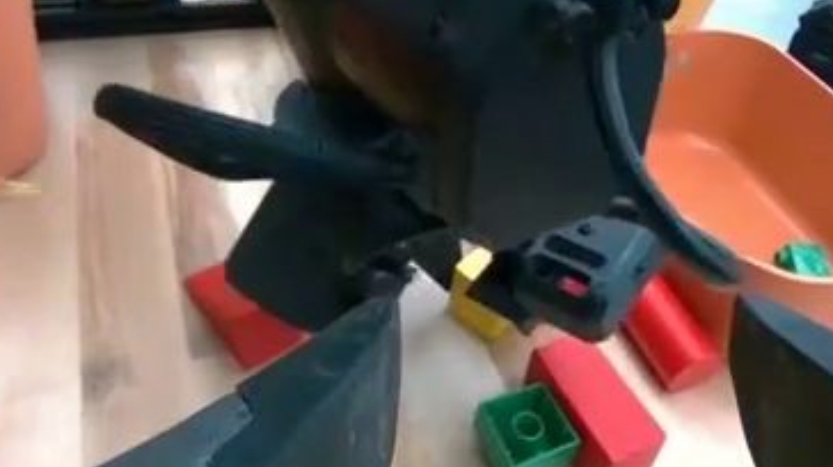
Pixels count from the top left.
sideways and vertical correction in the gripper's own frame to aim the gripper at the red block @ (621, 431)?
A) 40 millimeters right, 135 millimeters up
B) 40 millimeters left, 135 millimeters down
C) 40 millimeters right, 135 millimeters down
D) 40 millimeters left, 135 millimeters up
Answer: C
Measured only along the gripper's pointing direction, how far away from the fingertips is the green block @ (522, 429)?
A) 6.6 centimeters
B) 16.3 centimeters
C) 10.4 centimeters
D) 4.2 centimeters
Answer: B
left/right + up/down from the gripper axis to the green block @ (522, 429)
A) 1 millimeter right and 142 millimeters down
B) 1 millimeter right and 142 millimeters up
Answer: A
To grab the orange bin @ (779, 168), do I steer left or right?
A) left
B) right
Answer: B
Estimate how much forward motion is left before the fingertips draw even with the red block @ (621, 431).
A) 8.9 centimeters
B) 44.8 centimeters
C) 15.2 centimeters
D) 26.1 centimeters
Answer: C
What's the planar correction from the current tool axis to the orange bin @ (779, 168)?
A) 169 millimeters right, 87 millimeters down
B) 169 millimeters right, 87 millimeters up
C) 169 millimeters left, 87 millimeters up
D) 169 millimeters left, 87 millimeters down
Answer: A
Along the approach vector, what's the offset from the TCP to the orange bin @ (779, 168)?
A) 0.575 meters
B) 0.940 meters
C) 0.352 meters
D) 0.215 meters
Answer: C
